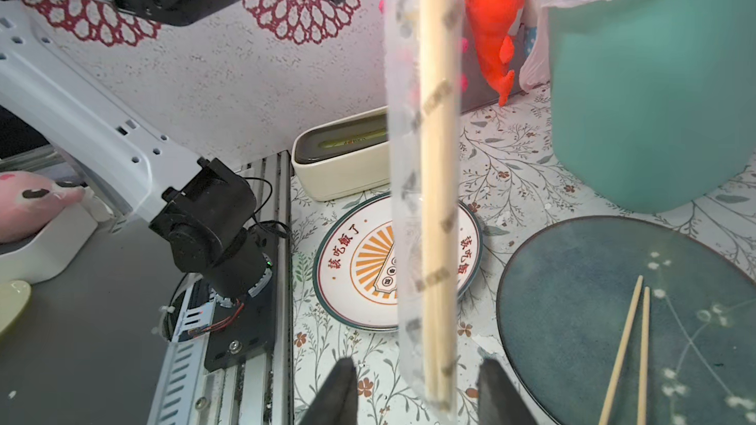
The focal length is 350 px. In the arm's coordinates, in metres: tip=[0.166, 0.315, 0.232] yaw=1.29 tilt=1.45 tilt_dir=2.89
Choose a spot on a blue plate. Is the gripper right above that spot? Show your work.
Blue plate: at (595, 299)
Where the gripper would land: (425, 398)
Gap right in the image ≈ 0.126 m
Gap up in the image ≈ 0.164 m
Image right, in the arm's axes = (cos(yaw), sin(yaw)) = (cos(1.29), sin(1.29)) = (0.277, 0.961)
Image up, in the arm's axes = (-sin(yaw), cos(yaw)) = (-0.961, 0.277)
Move = gap right * image right + gap up * image up = 0.126 * (0.277, 0.961) + 0.164 * (-0.961, 0.277) = (-0.123, 0.167) m
Target = tip + move = (0.166, 0.315) + (-0.123, 0.167) = (0.043, 0.482) m
Length of the move = sqrt((-0.123)^2 + 0.167^2) = 0.207 m
Lined up (within 0.02 m)? 0.207 >= 0.02, so no
